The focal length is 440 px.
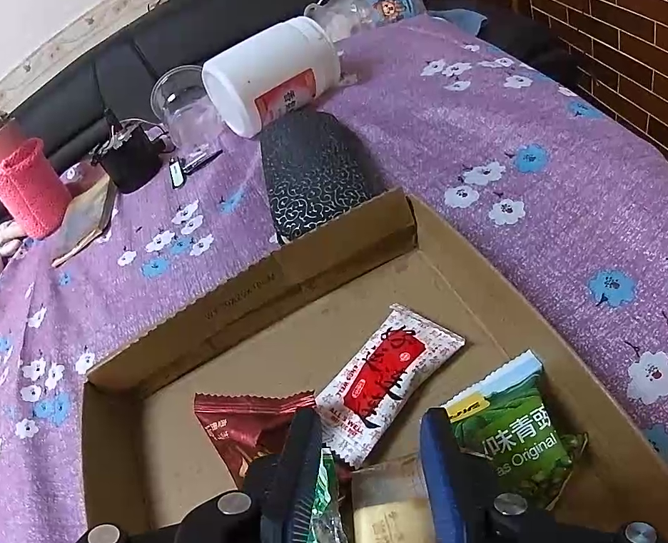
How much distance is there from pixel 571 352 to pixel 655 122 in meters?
0.858

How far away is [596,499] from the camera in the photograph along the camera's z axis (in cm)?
12.9

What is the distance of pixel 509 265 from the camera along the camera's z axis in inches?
8.37

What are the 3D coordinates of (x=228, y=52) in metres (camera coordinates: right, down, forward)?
(-0.097, -0.198, 0.353)

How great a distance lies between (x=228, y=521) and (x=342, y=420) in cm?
11.5

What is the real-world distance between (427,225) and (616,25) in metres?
0.845

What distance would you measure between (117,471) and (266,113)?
304 mm

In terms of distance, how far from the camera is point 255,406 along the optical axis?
0.170 metres

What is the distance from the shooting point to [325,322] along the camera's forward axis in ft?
0.751

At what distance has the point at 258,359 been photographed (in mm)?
227

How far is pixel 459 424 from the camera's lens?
143 mm

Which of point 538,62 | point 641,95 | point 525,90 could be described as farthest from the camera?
point 538,62

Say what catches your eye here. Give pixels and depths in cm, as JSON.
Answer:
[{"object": "box", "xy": [245, 292], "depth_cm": 22.3}]

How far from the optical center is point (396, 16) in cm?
92.2

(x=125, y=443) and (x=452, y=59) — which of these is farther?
(x=452, y=59)

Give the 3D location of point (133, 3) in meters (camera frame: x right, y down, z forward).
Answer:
(-0.712, -0.947, 1.210)

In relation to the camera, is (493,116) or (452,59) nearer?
(493,116)

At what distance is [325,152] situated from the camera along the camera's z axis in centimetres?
27.4
